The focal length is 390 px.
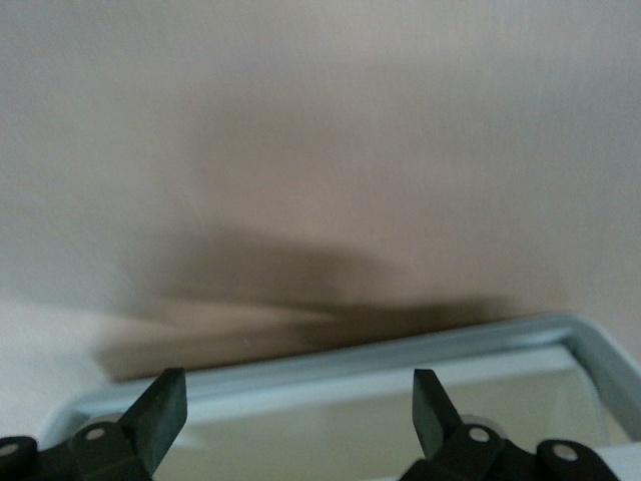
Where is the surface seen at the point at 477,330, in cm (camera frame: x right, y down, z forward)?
(7.7, 4.3, 19.4)

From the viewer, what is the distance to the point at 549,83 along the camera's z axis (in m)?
0.13

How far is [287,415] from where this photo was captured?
0.642 feet

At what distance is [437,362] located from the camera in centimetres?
18.8

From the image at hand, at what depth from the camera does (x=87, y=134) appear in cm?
14.1

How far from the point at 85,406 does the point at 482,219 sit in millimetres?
217

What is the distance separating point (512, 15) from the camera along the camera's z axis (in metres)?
0.12

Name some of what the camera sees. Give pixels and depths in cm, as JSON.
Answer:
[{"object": "drawer", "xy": [331, 365], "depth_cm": 19.3}]

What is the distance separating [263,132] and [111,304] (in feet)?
0.38

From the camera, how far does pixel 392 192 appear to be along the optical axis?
157 millimetres

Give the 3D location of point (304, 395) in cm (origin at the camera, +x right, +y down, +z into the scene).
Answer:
(-0.9, 7.4, 19.1)

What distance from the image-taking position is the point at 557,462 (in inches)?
3.67

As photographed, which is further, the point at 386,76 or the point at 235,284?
the point at 235,284

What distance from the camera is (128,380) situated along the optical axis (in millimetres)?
218

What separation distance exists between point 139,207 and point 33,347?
112 mm

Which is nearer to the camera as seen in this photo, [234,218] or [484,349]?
[234,218]

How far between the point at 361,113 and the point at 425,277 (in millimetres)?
82

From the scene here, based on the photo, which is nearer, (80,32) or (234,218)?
(80,32)
